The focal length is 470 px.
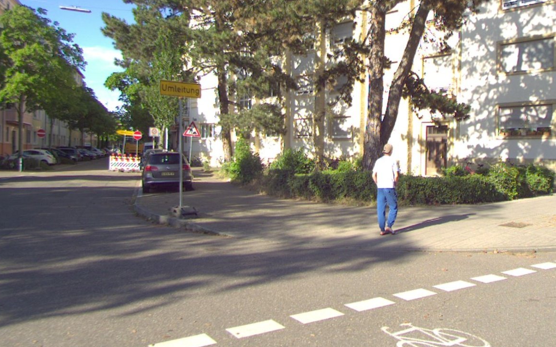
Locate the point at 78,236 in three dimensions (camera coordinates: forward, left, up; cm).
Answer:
(840, 337, -103)

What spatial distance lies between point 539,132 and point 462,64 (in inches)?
213

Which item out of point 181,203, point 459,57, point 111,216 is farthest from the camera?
point 459,57

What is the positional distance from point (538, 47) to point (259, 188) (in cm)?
1574

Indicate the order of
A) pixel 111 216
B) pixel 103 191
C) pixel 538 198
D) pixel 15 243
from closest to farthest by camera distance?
pixel 15 243, pixel 111 216, pixel 538 198, pixel 103 191

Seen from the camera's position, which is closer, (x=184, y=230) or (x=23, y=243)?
(x=23, y=243)

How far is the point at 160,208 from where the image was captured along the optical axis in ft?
38.2

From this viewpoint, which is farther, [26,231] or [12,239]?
[26,231]

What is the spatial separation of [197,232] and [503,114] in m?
19.6

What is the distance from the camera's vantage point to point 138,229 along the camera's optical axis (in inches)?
369

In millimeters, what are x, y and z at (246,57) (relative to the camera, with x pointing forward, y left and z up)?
(27016, 1743, 6366)

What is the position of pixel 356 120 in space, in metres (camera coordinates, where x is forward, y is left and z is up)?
(30.46, -5.12, 3.36)

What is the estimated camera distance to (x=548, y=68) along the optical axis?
846 inches

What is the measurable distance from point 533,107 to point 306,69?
16582 millimetres

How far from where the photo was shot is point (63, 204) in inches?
521

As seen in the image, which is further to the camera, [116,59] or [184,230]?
[116,59]

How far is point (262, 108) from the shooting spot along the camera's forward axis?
2957 centimetres

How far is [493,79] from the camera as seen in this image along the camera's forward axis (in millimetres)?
23530

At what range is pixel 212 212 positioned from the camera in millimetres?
11027

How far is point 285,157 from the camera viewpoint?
29.3 m

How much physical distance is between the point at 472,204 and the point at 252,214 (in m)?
6.41

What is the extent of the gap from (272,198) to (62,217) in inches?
220

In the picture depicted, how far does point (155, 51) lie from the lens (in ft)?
75.8
